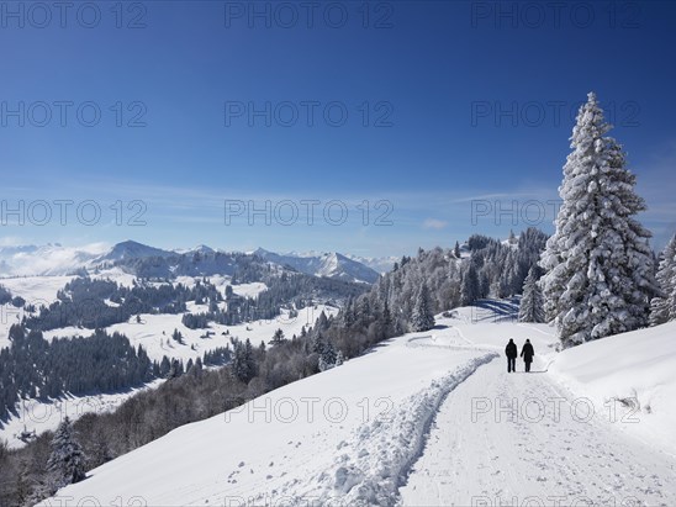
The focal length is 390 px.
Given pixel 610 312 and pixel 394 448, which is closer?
pixel 394 448

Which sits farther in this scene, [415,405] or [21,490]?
[21,490]

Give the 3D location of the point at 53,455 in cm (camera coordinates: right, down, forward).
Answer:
(-2952, 2102, 4143)

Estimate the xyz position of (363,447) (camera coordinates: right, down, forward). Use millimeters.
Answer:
(605, 4639, 9410)

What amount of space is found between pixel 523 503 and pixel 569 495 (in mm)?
903

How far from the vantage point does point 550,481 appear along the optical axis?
7.12 m

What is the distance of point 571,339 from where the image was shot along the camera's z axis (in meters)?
20.9

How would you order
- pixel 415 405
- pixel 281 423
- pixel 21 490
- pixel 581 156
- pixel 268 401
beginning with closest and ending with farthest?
pixel 415 405 < pixel 281 423 < pixel 581 156 < pixel 268 401 < pixel 21 490

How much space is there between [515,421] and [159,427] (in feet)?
264

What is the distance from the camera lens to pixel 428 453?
8868 millimetres

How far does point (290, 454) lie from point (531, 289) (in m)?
65.4

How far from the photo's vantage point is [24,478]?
196 feet

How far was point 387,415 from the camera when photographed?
12385 millimetres

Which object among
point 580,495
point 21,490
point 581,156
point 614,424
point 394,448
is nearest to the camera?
point 580,495

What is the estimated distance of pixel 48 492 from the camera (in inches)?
1467

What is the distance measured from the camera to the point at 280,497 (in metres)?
7.59

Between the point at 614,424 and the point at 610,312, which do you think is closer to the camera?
the point at 614,424

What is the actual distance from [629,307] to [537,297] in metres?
52.0

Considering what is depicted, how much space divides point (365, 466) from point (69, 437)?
48.7 m

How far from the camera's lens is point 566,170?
22.0 m

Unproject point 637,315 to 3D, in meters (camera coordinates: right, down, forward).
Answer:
(15.22, 3.15, 19.75)

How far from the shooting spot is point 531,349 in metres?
20.6

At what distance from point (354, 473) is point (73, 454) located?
156ft
